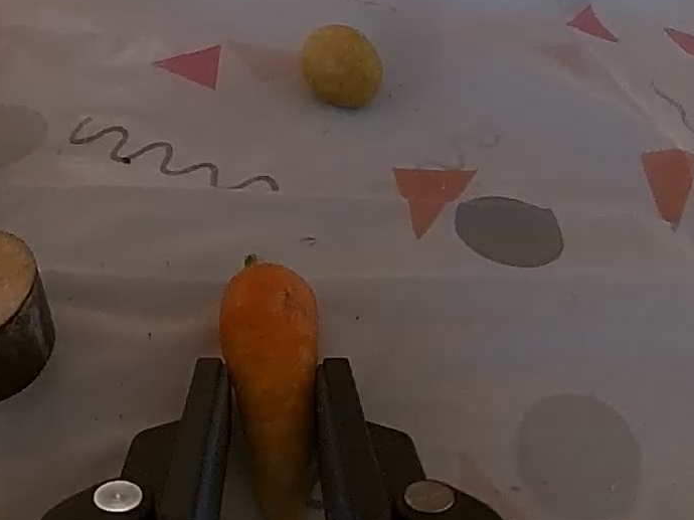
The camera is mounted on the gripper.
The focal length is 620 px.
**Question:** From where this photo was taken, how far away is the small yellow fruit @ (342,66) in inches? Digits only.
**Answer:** 7.5

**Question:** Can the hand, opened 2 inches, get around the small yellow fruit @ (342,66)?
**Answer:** Yep.

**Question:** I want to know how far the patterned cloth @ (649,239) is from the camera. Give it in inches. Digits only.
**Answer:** 6.2

